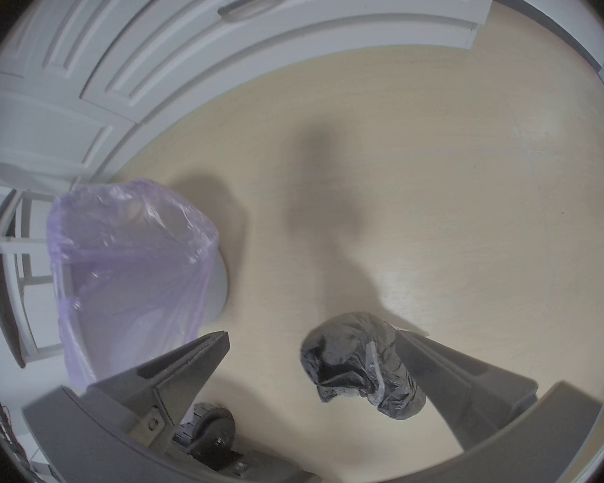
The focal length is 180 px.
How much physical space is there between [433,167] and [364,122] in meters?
0.124

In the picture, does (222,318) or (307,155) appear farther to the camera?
(222,318)

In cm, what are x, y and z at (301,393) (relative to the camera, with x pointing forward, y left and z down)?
(25.7, 0.2, 26.3)

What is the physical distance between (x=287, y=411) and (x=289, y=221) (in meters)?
0.353

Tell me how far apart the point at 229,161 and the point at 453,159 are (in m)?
0.376

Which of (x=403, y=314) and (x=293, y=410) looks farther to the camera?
(x=293, y=410)

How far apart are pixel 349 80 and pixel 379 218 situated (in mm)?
254

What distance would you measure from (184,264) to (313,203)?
0.186 meters

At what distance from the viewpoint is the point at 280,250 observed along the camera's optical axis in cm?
27.7

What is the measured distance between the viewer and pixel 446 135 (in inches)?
8.00

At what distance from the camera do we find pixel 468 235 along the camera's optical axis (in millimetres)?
195

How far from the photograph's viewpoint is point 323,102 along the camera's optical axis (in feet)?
0.861

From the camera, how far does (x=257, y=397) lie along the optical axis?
11.11 inches

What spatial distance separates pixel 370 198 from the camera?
238 millimetres

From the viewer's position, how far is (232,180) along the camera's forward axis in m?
0.310

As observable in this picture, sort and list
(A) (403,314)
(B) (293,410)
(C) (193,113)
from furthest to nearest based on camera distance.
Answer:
(C) (193,113)
(B) (293,410)
(A) (403,314)

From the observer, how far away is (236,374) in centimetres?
29.6

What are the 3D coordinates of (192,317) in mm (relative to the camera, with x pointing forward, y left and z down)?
(165, 116, 80)

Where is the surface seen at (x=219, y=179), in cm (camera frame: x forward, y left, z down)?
(32.0, 15.7, -11.8)

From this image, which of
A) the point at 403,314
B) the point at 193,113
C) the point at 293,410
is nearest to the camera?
the point at 403,314

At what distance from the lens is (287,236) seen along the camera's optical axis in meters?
0.274

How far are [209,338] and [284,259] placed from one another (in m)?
0.202

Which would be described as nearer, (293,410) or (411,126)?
(411,126)
